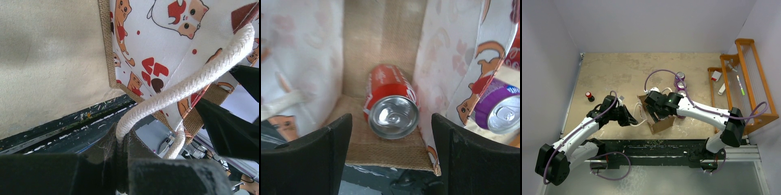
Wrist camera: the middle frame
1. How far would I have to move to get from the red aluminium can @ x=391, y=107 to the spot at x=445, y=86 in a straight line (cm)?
5.7
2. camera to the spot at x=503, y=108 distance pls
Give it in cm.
18.4
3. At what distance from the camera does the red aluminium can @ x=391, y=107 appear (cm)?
16.0
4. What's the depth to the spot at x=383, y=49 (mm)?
244
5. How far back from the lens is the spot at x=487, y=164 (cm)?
6.3
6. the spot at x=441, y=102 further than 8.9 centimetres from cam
yep
